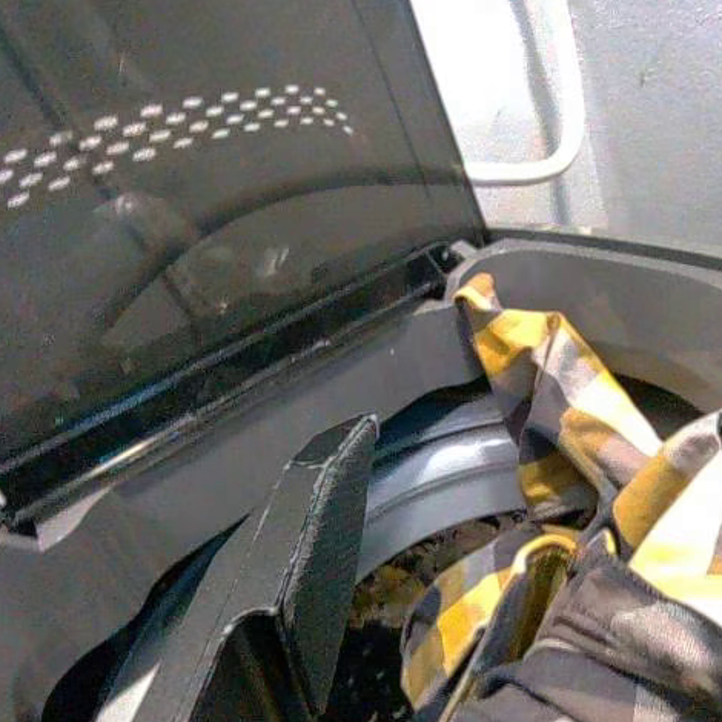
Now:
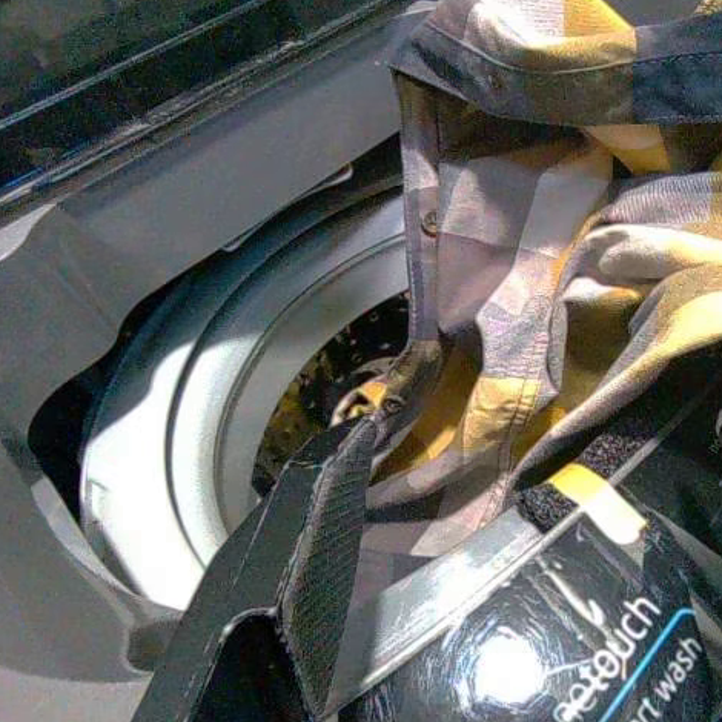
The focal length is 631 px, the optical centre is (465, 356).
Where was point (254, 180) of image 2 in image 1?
[282, 456]
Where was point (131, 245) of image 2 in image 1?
[169, 518]
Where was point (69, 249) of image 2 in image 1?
[116, 526]
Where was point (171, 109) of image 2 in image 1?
[217, 404]
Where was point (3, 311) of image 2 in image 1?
[49, 586]
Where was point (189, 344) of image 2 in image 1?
hidden
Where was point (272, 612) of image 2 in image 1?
on the gripper
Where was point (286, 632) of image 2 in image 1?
on the gripper
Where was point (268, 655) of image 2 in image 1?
on the gripper
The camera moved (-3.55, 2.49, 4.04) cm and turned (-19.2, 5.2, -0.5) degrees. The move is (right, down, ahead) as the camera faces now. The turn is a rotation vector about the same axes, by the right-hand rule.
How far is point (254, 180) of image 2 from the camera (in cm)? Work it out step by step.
Match in image 1: (282, 456)
Lens distortion: small
Corrected for the turn = (282, 456) rotated by (19.2, -5.2, 0.5) degrees = (217, 240)
Disparity in y = 240 - 180 = 60 px
Pixels from centre = 240 - 356 = -116 px
Depth = (focal length × move down - pixels from centre × move ahead) / disparity = (631 × 2.49 - (-116) × 4.04) / 60 = (1571.19 - (-468.64)) / 60 = 2039.83 / 60 = 34.0 cm
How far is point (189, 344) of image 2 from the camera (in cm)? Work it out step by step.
Match in image 1: hidden, so can't triangulate
Depth ≈ 35.2 cm
